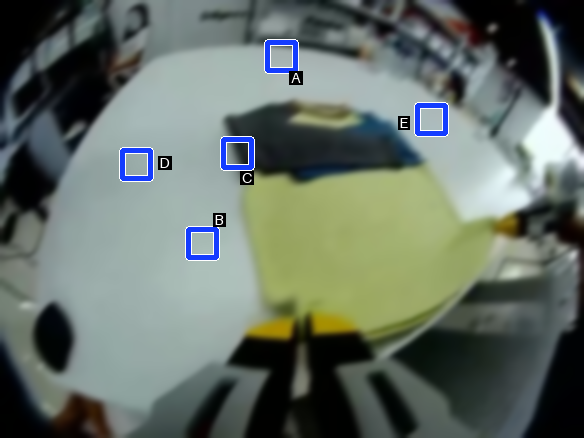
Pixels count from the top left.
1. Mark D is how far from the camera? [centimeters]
23.0
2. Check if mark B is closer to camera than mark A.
Yes.
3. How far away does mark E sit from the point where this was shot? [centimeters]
55.9
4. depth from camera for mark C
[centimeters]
26.6
